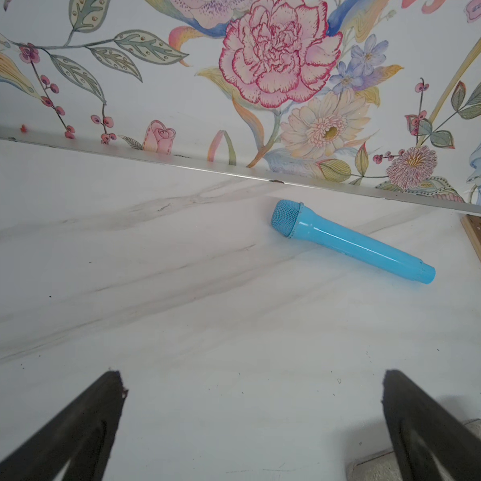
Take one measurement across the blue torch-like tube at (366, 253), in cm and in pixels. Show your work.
True size ≈ 23.0 cm
Edges: (274, 210), (428, 283)
Size in the image = √((428 − 274)² + (283 − 210)²) = 170 px
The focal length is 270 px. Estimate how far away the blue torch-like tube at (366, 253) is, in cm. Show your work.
Distance from the camera = focal length × true size / size in the image = 270 × 23.0 / 170 = 36.5 cm
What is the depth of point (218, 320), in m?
0.30
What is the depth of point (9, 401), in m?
0.23
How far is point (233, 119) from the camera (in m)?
0.42
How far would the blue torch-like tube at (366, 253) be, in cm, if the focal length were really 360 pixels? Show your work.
Distance from the camera = focal length × true size / size in the image = 360 × 23.0 / 170 = 48.7 cm
